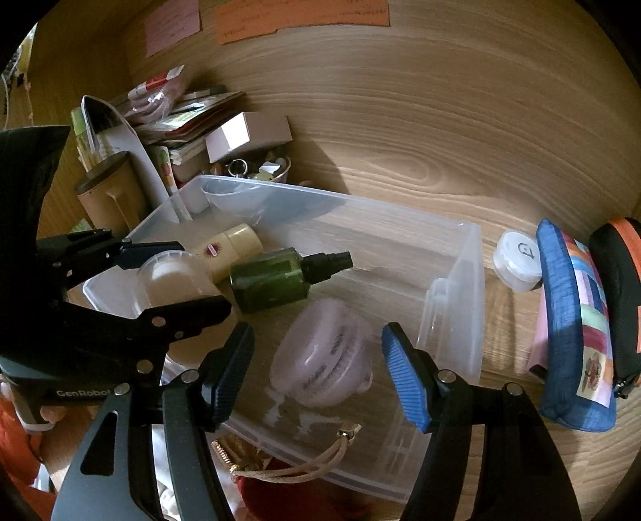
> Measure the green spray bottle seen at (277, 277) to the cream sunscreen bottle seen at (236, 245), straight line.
63 millimeters
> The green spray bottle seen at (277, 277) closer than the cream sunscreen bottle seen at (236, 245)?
yes
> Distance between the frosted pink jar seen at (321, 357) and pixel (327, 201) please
118 millimeters
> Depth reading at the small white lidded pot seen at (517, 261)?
186 millimeters
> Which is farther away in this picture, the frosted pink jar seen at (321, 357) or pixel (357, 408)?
pixel (357, 408)
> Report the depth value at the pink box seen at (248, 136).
209 millimeters
